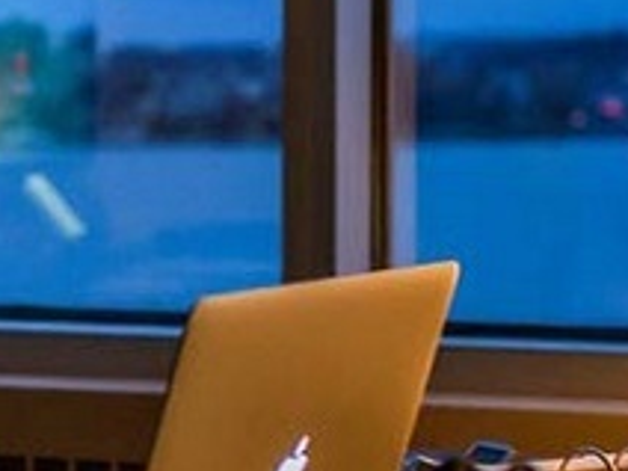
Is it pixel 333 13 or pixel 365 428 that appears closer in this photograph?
pixel 365 428

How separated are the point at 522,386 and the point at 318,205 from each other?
307 millimetres

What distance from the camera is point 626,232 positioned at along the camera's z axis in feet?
10.4

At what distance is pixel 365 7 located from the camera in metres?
3.25

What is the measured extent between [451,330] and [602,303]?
0.19 metres

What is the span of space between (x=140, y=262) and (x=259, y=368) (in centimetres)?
196

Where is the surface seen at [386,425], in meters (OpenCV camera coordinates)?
(0.04, 0.11, 1.68)

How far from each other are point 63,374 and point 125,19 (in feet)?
1.39

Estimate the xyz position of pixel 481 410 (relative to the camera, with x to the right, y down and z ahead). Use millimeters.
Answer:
(175, 182, 3024)

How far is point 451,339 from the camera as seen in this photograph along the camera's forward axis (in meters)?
3.26

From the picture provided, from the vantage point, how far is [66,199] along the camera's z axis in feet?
11.4

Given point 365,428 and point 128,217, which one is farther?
point 128,217

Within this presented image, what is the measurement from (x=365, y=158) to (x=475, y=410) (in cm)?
37

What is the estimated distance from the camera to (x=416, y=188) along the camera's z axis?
3.29 m

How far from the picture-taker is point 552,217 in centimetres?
322

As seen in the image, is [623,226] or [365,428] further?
[623,226]

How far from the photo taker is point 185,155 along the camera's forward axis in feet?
11.1

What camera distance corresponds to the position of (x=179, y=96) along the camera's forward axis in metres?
3.38

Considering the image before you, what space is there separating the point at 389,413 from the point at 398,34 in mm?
1618

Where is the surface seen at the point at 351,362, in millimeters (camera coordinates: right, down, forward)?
(20, 70, 1589)

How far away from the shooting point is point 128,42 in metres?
3.41
